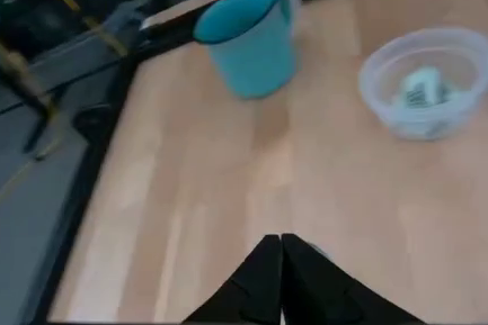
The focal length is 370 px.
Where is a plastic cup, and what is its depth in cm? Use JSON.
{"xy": [453, 50], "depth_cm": 33.0}
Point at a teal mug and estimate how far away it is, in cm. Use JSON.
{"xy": [248, 10], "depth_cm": 44.9}
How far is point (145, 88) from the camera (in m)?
0.617
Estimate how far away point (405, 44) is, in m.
0.345
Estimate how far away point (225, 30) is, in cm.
45.8
